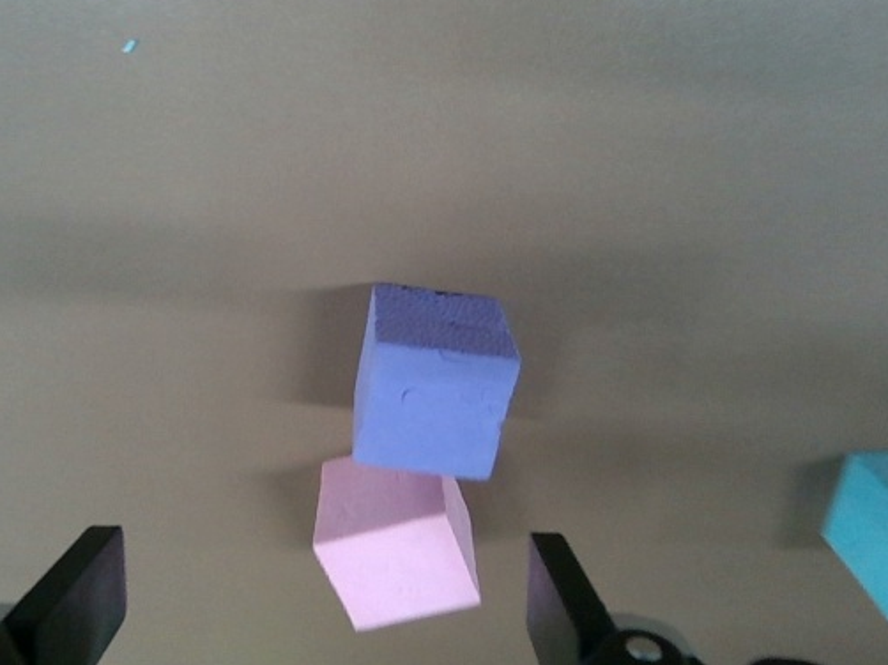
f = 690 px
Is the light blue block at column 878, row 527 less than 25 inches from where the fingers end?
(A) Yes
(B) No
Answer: (A) Yes
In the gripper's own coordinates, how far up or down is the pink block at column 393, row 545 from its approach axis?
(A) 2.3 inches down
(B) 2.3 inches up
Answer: (A) 2.3 inches down
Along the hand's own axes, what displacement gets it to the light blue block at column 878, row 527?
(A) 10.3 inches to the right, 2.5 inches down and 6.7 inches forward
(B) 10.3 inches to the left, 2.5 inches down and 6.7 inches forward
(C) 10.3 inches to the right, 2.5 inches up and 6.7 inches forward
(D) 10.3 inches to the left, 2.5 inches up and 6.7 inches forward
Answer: (A) 10.3 inches to the right, 2.5 inches down and 6.7 inches forward
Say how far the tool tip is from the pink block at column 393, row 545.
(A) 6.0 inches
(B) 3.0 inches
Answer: (A) 6.0 inches
